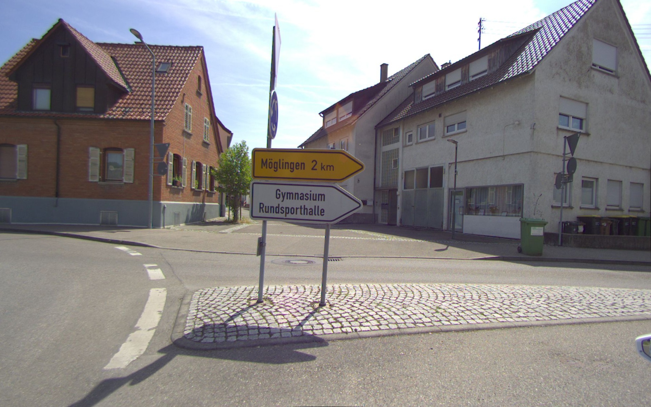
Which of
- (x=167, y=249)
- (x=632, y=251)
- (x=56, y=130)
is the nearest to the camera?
(x=167, y=249)

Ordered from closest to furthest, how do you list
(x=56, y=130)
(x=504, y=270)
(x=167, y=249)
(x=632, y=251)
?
1. (x=504, y=270)
2. (x=167, y=249)
3. (x=632, y=251)
4. (x=56, y=130)

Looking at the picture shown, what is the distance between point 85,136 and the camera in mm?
15111

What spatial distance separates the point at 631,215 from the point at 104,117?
949 inches

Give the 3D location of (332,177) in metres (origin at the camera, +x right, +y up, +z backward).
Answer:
(0.05, 0.35, -4.32)

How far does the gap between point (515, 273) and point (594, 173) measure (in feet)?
37.3

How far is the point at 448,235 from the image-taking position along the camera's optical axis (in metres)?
13.3

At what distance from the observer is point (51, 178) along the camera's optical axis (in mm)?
15165

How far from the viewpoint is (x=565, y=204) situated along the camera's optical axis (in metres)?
14.3

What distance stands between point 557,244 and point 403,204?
9.33 meters

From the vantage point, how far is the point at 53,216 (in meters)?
15.1

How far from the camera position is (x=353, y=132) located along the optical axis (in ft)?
71.0

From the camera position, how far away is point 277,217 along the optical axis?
457 cm

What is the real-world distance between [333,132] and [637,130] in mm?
16867

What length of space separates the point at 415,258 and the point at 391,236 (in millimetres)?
4001

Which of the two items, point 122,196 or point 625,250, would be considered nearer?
point 625,250

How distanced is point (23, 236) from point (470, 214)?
1658 centimetres

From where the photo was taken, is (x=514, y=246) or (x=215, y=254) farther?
(x=514, y=246)

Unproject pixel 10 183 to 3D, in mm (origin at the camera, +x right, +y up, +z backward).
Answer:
(-14364, 952, -15108)

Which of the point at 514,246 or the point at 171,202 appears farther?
the point at 171,202

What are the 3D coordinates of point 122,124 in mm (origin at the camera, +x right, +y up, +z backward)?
(-9309, 3556, -15140)

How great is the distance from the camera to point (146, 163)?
49.9ft

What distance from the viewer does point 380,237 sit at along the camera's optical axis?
40.9 feet
